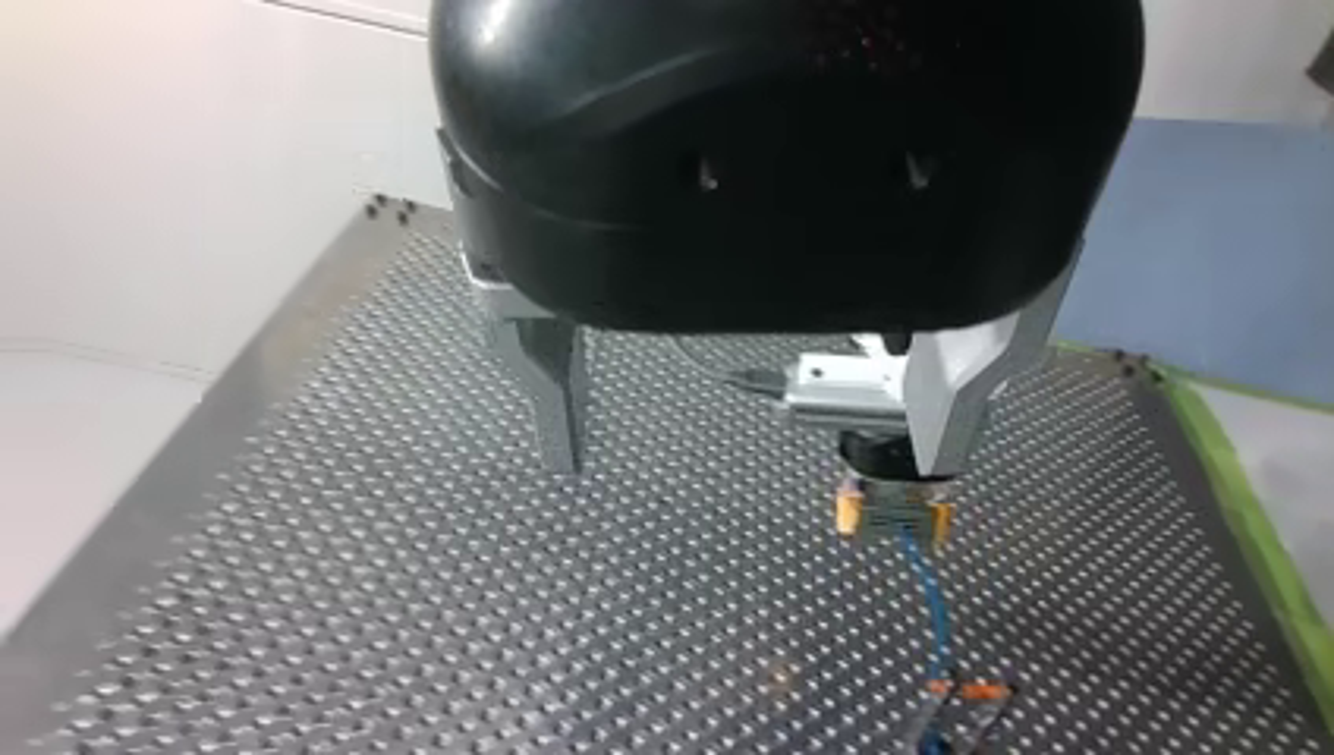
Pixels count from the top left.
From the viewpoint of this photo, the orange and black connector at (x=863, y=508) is 22.4 in away.
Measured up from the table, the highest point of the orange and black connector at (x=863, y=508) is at 4.4 in.
